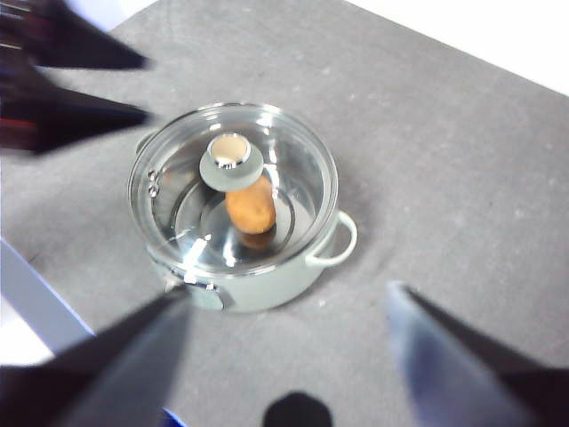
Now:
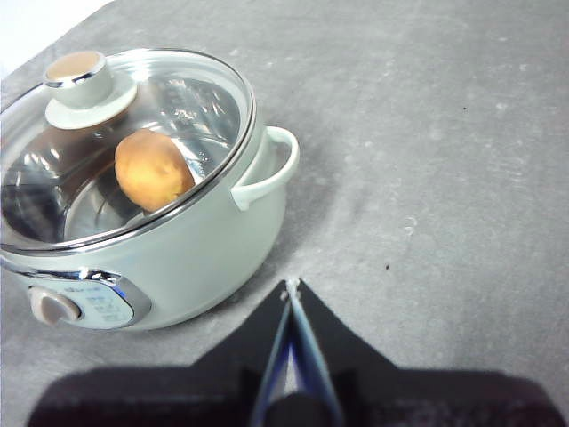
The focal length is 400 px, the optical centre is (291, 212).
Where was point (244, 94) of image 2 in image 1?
[330, 179]
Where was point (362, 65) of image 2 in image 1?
[427, 128]
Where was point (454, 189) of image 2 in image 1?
[455, 272]
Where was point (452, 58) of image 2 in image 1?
[501, 150]
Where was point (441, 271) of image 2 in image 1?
hidden
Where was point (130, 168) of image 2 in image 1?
[237, 201]
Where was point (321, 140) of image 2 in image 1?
[373, 192]
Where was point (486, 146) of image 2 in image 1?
[492, 245]
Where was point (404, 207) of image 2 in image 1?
[415, 274]
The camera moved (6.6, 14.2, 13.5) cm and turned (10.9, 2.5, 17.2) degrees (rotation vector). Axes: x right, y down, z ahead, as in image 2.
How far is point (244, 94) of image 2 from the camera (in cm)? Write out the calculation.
Match in image 1: (330, 179)
Lens distortion: small
With the camera's turn undone = (330, 179) rotated by (-10.9, -2.5, -17.2) degrees = (313, 247)
Disparity in y = 247 - 94 = 153 px
Pixels from centre = 247 - 212 = 35 px
Depth = (focal length × move down - pixels from centre × move ahead) / disparity = (400 × 14.2 - 35 × 13.5) / 153 = (5680 - 472.5) / 153 = 5207.5 / 153 = 34.0 cm
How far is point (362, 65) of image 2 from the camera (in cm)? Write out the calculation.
Match in image 1: (427, 128)
Lens distortion: small
With the camera's turn undone = (427, 128) rotated by (-10.9, -2.5, -17.2) degrees = (386, 173)
Disparity in y = 173 - 65 = 108 px
Pixels from centre = 173 - 212 = -39 px
Depth = (focal length × move down - pixels from centre × move ahead) / disparity = (400 × 14.2 - (-39) × 13.5) / 108 = (5680 - (-526.5)) / 108 = 6206.5 / 108 = 57.5 cm
